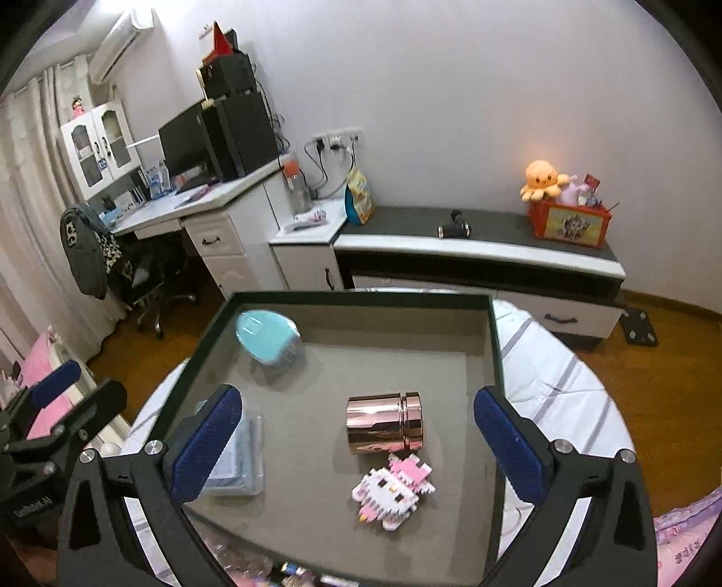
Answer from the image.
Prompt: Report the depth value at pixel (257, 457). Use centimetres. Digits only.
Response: 20.4

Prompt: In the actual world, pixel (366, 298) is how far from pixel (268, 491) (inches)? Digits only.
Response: 7.8

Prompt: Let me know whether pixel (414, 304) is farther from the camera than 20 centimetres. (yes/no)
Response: Yes

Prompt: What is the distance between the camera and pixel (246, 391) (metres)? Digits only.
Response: 0.268

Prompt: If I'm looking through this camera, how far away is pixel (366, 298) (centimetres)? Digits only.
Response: 26.9

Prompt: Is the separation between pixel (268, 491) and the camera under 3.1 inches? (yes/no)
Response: No

